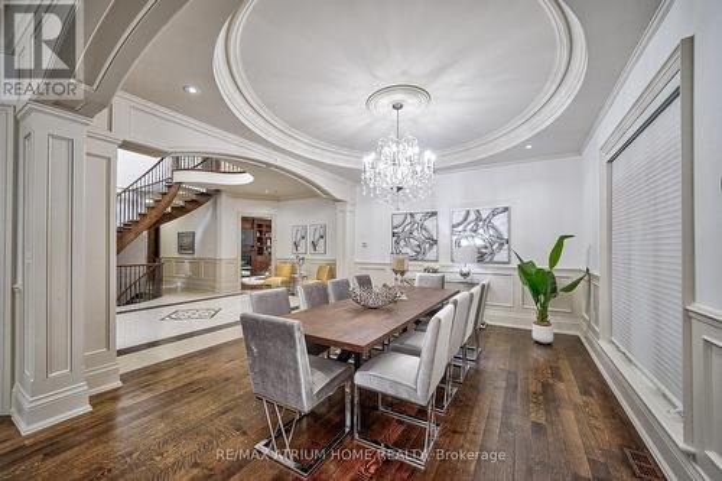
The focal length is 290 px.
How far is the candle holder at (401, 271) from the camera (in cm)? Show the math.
Opposite edges: (399, 253), (399, 285)
Actual span ≈ 37.5 cm
Span in pixels = 285 − 253 = 32 px
Depth = focal length × actual span / span in pixels = 290 × 37.5 / 32 = 339.8 cm
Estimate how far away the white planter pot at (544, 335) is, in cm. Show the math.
Opposite edges: (531, 333), (554, 333)
Actual span ≈ 30.4 cm
Span in pixels = 554 − 531 = 23 px
Depth = focal length × actual span / span in pixels = 290 × 30.4 / 23 = 383.3 cm
